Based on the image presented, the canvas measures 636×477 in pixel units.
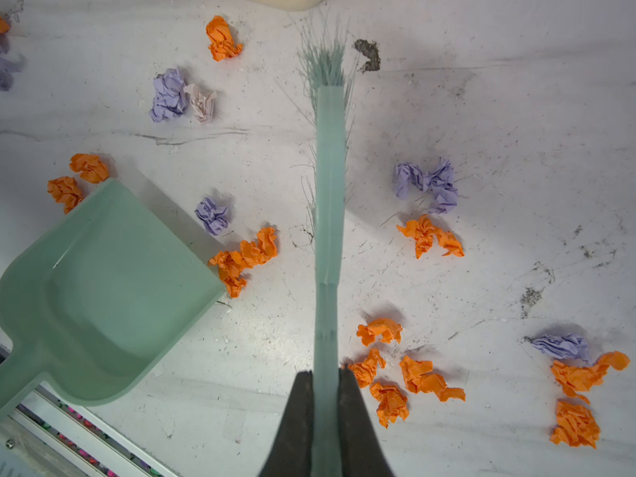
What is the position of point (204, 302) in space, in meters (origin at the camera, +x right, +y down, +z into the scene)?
(-0.101, 0.053, 0.242)

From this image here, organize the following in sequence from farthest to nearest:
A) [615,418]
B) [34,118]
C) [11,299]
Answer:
[34,118]
[615,418]
[11,299]

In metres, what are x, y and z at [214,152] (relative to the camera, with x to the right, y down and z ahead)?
(-0.101, -0.079, 0.263)

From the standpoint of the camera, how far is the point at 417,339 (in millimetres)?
254

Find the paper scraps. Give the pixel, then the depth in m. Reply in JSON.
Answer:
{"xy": [244, 256], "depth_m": 0.249}

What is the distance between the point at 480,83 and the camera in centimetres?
23.5

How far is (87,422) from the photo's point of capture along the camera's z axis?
0.988ft

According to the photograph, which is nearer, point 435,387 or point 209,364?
point 435,387

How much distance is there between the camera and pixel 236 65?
25.6 centimetres

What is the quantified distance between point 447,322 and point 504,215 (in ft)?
0.342

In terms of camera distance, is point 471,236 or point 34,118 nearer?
point 471,236

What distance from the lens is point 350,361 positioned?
261 millimetres

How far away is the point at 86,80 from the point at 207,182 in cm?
16.0

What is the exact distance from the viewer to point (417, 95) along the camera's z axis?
9.48 inches

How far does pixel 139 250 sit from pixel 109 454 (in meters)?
0.222

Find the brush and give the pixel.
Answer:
[329, 186]

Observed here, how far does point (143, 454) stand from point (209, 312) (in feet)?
0.532

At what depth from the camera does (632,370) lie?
0.776ft

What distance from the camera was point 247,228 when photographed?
26.4 cm
